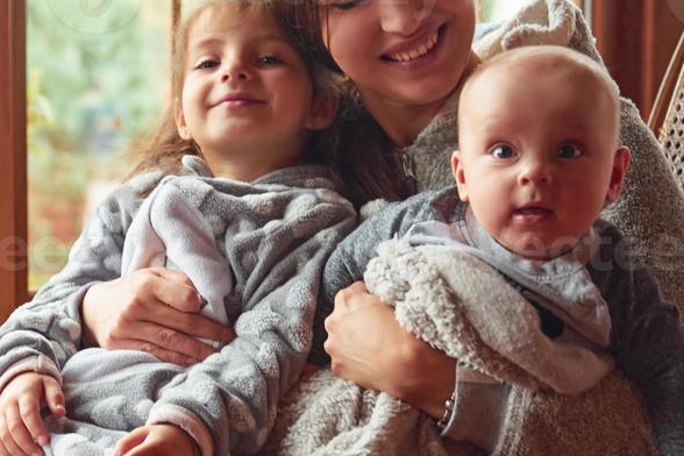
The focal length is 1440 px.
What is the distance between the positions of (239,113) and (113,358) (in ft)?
0.95

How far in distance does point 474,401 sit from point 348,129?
1.48ft

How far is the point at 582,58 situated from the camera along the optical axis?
131cm

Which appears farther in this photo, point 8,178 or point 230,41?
point 8,178

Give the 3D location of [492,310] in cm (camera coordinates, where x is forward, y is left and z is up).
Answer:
(127, -13, -7)

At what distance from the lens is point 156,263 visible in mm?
1510

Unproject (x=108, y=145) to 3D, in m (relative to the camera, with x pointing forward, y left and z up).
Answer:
(2.57, 0.42, 0.15)

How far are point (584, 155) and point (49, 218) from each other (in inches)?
51.3

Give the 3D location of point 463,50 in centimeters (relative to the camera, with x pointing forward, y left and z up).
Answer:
(158, -13, 19)

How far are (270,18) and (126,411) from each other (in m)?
0.46

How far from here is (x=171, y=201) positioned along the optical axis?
4.85 feet

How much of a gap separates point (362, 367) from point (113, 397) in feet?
0.80

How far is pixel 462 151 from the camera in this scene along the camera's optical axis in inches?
53.4

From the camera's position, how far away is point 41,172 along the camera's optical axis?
7.73ft

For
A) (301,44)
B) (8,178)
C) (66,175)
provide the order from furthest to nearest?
(66,175) → (8,178) → (301,44)

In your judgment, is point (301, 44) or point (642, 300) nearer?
point (642, 300)

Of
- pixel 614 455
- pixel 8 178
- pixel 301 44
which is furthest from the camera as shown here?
pixel 8 178

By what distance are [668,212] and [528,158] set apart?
245 millimetres

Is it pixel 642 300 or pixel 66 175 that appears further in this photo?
pixel 66 175

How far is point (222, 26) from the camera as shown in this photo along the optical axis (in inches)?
59.6

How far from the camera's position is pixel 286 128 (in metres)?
1.53

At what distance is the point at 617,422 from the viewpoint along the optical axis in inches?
51.9

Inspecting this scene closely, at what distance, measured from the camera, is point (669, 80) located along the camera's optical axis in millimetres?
1914
